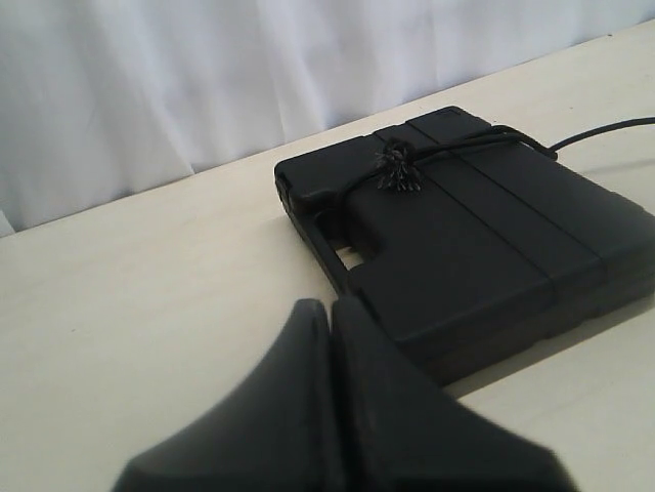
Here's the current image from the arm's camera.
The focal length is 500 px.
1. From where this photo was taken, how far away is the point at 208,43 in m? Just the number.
0.603
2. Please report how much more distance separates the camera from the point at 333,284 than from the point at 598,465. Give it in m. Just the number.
0.118
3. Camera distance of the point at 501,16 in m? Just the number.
0.723
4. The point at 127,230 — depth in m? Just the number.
0.582
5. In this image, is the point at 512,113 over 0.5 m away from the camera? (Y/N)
Y
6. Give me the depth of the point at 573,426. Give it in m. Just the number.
0.287
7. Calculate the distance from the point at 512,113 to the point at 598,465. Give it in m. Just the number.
0.468
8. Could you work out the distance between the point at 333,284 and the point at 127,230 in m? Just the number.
0.308
